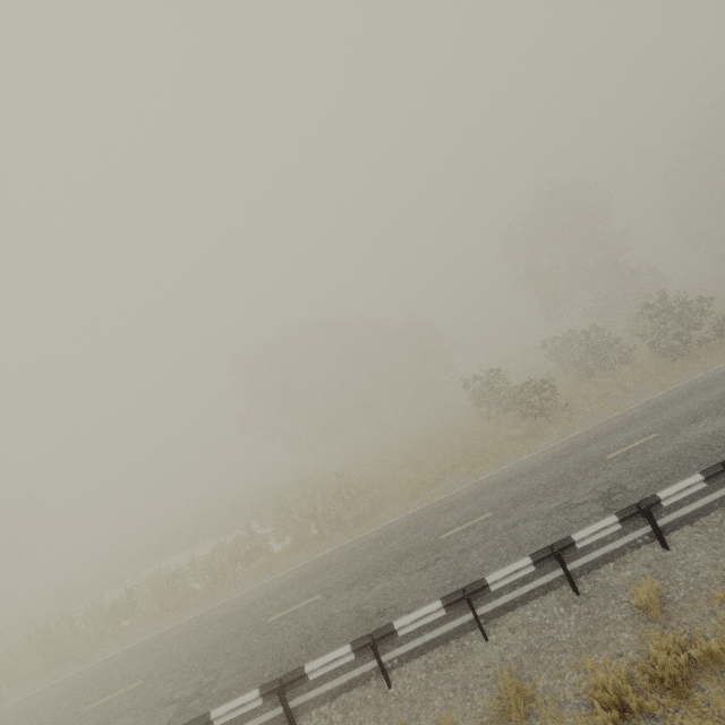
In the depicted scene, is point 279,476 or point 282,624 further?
point 279,476

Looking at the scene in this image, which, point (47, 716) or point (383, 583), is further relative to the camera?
point (47, 716)

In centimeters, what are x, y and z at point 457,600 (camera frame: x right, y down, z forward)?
(192, 484, 735)

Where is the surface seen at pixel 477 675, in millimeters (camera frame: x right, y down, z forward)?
(2026, 5519, 6387)

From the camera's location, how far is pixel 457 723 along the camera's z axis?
226 inches

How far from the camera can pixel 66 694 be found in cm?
1232

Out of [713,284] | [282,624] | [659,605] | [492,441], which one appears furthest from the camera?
[713,284]

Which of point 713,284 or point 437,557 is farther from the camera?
point 713,284

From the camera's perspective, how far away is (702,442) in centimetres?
996

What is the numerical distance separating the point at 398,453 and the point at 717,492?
1977cm

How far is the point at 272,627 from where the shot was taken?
10562mm

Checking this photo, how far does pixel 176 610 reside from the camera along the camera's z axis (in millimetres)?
16453

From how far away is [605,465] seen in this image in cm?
1111

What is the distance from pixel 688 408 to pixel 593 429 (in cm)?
310

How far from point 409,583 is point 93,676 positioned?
12.4m

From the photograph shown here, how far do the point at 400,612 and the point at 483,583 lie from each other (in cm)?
252

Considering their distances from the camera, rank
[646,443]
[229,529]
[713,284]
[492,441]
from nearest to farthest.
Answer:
1. [646,443]
2. [492,441]
3. [229,529]
4. [713,284]
